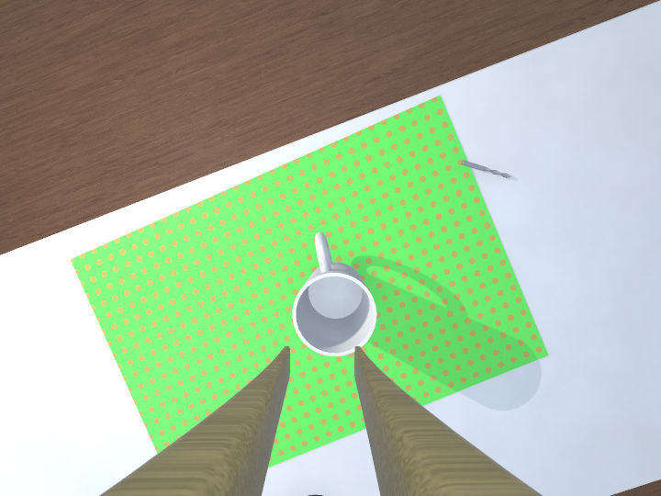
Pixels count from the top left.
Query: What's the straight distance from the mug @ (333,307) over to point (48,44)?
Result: 1.525 m.
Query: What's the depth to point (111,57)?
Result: 1.030 m.
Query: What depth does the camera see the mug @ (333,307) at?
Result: 0.331 m.
